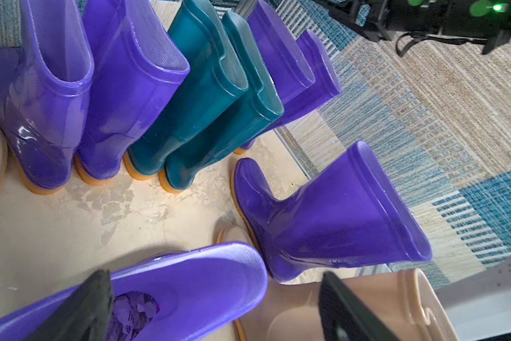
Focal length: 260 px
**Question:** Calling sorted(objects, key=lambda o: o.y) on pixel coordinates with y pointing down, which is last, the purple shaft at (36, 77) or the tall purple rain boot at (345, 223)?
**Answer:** the tall purple rain boot

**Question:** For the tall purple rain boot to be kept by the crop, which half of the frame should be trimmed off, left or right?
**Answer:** left

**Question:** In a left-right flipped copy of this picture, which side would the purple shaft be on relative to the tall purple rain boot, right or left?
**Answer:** right

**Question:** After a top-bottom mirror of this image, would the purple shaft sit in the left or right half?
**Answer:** left

